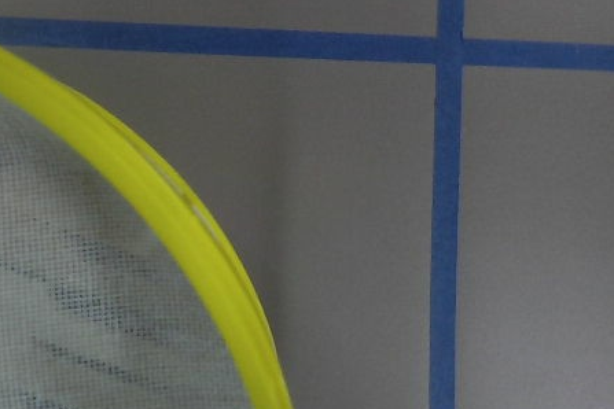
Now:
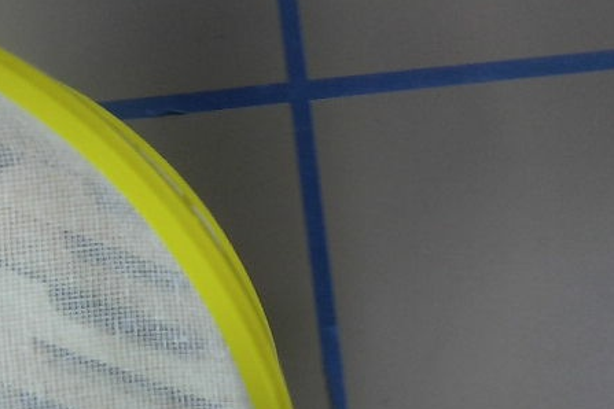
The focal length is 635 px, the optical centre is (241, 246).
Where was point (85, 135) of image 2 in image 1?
moved
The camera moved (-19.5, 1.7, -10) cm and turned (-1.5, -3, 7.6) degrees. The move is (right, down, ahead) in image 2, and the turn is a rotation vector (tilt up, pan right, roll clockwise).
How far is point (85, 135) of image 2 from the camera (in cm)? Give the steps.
Same point in image 1: it moved, so can't triangulate
Estimated depth ≈ 12.3 cm
